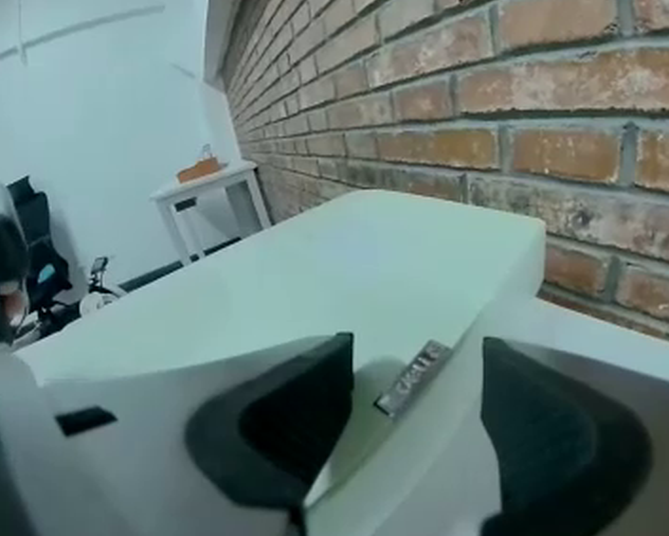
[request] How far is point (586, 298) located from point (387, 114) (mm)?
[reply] 360 millimeters
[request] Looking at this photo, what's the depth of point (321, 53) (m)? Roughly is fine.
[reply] It's roughly 0.48 meters from the lens.
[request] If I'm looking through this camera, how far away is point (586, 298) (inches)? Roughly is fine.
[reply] Around 9 inches.
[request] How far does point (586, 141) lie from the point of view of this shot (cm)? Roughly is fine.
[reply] It's roughly 16 centimeters from the lens.
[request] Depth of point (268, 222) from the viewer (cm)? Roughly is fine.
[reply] The camera is 178 centimeters from point (268, 222).
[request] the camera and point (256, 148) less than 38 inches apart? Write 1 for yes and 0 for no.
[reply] 0
